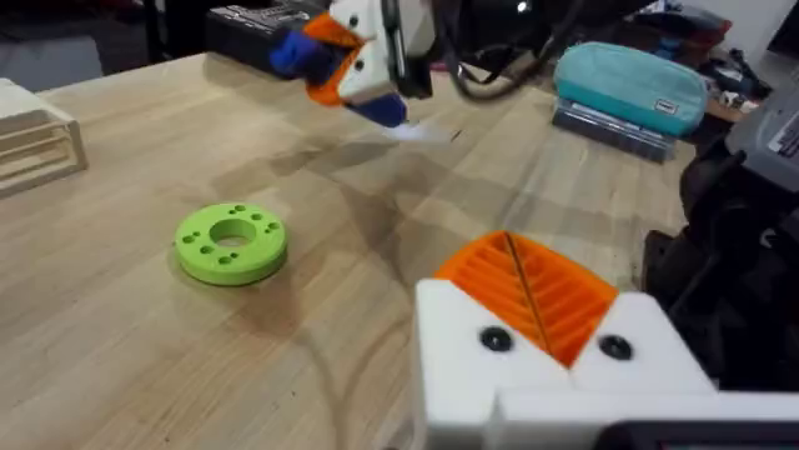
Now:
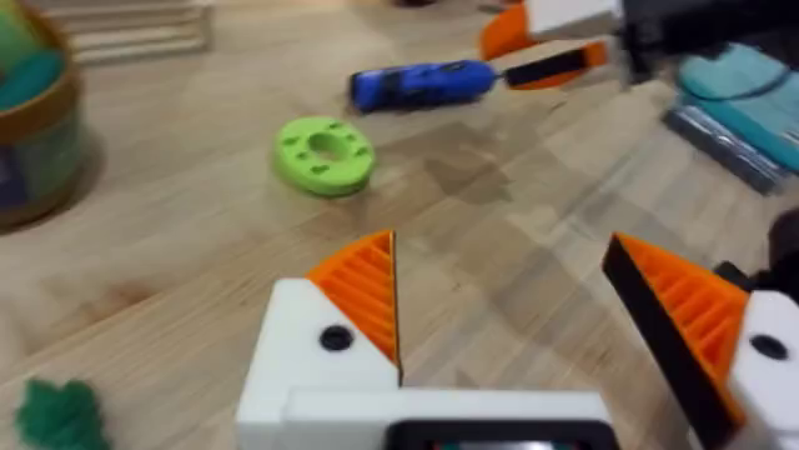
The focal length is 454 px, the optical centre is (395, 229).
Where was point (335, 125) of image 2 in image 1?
[237, 208]
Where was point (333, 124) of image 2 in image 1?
[235, 207]
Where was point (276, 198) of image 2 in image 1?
[186, 303]
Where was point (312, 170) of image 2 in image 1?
[221, 262]
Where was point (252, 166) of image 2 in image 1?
[152, 277]
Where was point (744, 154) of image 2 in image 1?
[631, 133]
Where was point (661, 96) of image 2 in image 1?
[546, 104]
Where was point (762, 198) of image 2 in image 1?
[660, 166]
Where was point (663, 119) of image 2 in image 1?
[554, 122]
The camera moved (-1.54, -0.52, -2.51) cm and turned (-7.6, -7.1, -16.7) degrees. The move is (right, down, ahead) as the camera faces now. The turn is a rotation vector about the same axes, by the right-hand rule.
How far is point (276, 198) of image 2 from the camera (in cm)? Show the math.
Same point in image 1: (186, 303)
Lens distortion: small
Without the rotation = (186, 303) rotated by (7.6, 7.1, 16.7) degrees = (248, 189)
Disparity in x = 248 - 276 = -28 px
Pixels from centre = 248 - 395 = -147 px
Depth = (focal length * move right - pixels from centre * move ahead) / disparity = (454 * (-1.54) - (-147) * (-2.51)) / (-28) = (-699.16 - 368.97) / (-28) = -1068.13 / (-28) = 38.1 cm
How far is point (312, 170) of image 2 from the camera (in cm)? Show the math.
Same point in image 1: (221, 262)
Lens distortion: small
Without the rotation = (221, 262) rotated by (7.6, 7.1, 16.7) degrees = (288, 161)
Disparity in x = 288 - 312 = -24 px
Pixels from centre = 288 - 395 = -107 px
Depth = (focal length * move right - pixels from centre * move ahead) / disparity = (454 * (-1.54) - (-107) * (-2.51)) / (-24) = (-699.16 - 268.57) / (-24) = -967.73 / (-24) = 40.3 cm
